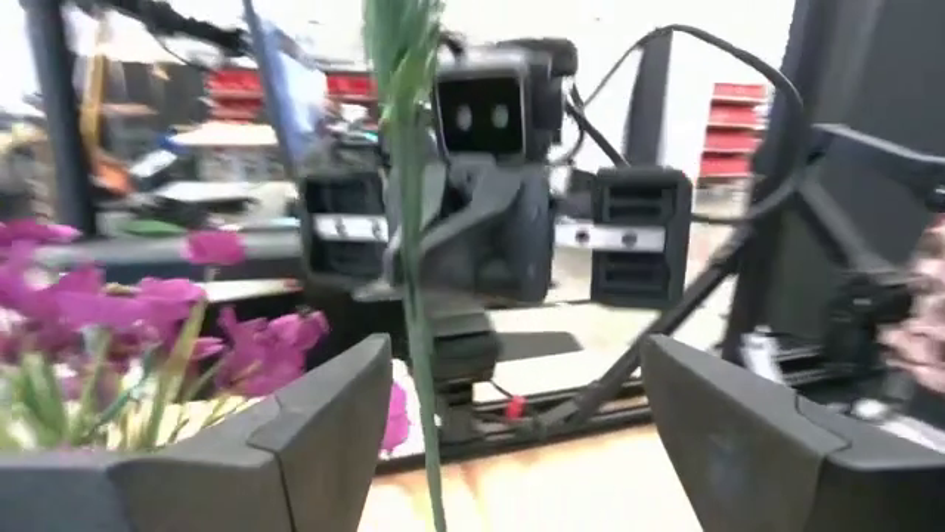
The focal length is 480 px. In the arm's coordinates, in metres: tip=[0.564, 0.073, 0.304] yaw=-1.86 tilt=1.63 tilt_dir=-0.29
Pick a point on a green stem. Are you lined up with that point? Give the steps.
Green stem: at (414, 266)
Where the gripper would land if lowered vertically: below the image
Gap right in the image: about -0.030 m
Gap up in the image: about 0.046 m
Image right, in the arm's axes = (cos(yaw), sin(yaw)) = (cos(-1.86), sin(-1.86)) = (-0.285, -0.958)
Image up, in the arm's axes = (-sin(yaw), cos(yaw)) = (0.958, -0.285)
Move = gap right * image right + gap up * image up = -0.030 * (-0.285, -0.958) + 0.046 * (0.958, -0.285) = (0.053, 0.016) m
New position = tip + move = (0.564, 0.073) + (0.053, 0.016) = (0.617, 0.089) m
Length of the move = sqrt(0.053^2 + 0.016^2) = 0.055 m
Lined up (within 0.02 m)? 0.055 >= 0.02, so no
